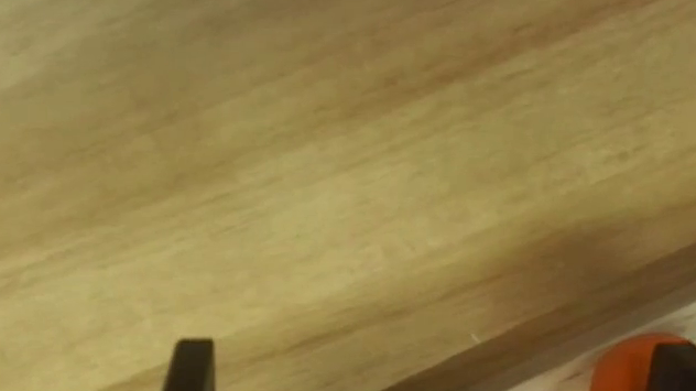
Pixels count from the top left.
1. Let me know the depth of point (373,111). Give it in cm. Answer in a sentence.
Measured from the camera, point (373,111) is 19.5 centimetres away.
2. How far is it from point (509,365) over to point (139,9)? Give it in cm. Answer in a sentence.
The Euclidean distance from point (509,365) to point (139,9) measures 12.6 centimetres.
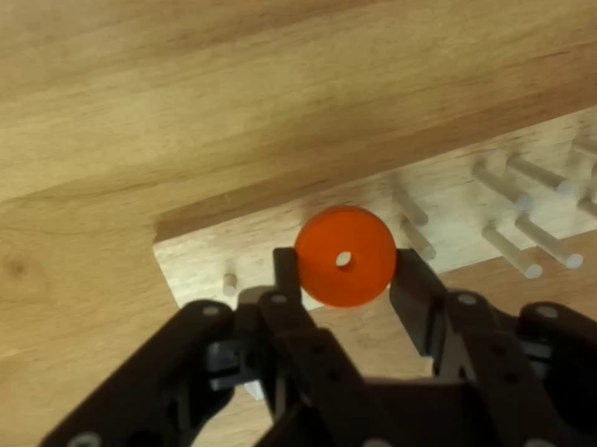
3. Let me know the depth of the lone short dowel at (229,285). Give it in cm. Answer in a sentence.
Measured from the camera, the lone short dowel at (229,285) is 19.8 centimetres away.
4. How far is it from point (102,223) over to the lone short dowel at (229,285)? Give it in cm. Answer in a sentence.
The Euclidean distance from point (102,223) to the lone short dowel at (229,285) measures 6.4 centimetres.
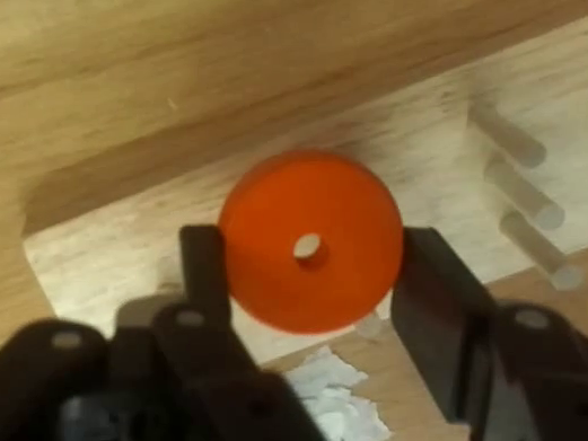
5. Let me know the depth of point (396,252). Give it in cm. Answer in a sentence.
Measured from the camera, point (396,252) is 16.7 centimetres away.
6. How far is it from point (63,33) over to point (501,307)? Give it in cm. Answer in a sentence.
The Euclidean distance from point (63,33) to point (501,307) measures 10.8 centimetres.
